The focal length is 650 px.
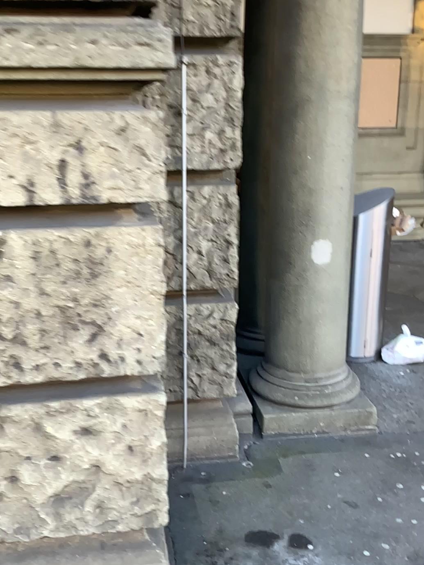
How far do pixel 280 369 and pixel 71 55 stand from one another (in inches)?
83.5

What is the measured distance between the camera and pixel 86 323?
1.83m

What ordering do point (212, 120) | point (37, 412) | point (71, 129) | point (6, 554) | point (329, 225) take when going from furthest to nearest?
point (329, 225)
point (212, 120)
point (6, 554)
point (37, 412)
point (71, 129)

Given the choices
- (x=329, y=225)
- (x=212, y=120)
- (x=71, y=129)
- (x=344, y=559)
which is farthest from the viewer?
(x=329, y=225)

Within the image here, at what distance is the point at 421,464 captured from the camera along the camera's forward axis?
2928 millimetres

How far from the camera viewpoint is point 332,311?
10.4ft

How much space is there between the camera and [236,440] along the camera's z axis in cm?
307

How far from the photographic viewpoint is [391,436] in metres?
3.16

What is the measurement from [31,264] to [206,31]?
48.7 inches

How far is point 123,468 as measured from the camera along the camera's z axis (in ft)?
6.47

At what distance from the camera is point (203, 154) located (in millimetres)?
2604

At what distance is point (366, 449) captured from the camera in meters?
3.06

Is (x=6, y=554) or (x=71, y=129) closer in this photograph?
(x=71, y=129)

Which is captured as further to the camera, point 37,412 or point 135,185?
point 37,412

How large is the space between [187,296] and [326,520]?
1034 millimetres

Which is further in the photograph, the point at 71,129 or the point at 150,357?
the point at 150,357

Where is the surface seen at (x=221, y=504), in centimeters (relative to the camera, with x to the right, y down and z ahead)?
(4, 88, 262)

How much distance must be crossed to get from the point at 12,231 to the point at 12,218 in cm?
3

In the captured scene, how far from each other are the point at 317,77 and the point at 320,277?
915 millimetres

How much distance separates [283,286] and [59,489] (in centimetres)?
156

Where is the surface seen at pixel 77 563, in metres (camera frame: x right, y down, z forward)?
(-0.42, 0.87, 2.06)

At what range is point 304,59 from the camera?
112 inches

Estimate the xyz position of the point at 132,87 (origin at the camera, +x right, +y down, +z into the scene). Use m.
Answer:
(-0.21, -0.52, 1.72)
